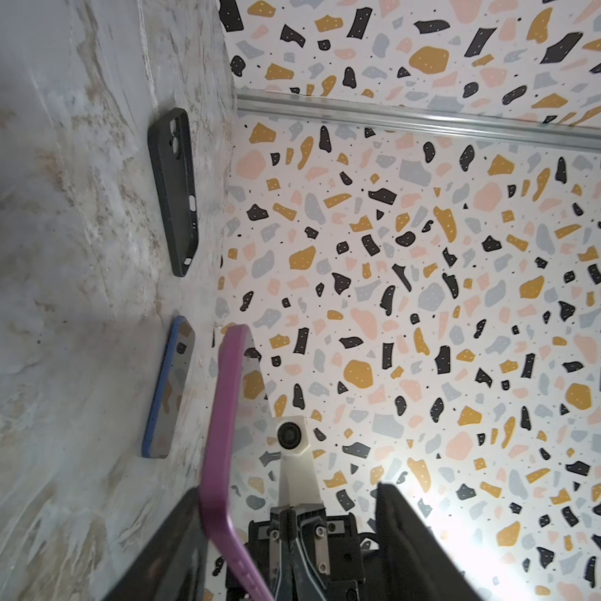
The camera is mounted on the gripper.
Vector, fingertips to the blue phone, camera axes x right, y down, z forward, millimetres. -137, 30, 280
